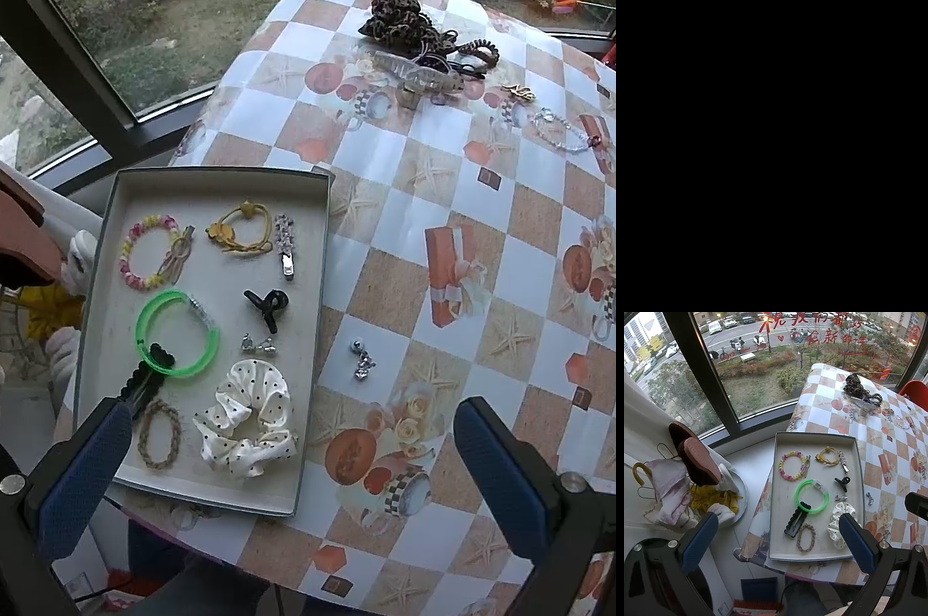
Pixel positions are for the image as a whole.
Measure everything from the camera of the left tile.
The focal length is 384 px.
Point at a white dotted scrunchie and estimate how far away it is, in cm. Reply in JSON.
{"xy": [248, 425], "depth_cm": 30.1}
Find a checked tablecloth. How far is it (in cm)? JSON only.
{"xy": [520, 255], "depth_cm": 33.3}
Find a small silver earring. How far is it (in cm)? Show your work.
Position in the image: (364, 359)
Opposite edges: (360, 340), (366, 379)
Size in the image = √((366 − 360)² + (379 − 340)²) = 39 px
Real size ≈ 3.4 cm
Distance from the camera = focal length × real size / size in the image = 384 × 3.4 / 39 = 33.5 cm
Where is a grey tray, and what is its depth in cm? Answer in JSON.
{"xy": [96, 316], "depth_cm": 33.4}
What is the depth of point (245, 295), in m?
0.330
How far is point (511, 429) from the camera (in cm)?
30.1
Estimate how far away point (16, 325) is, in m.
0.835
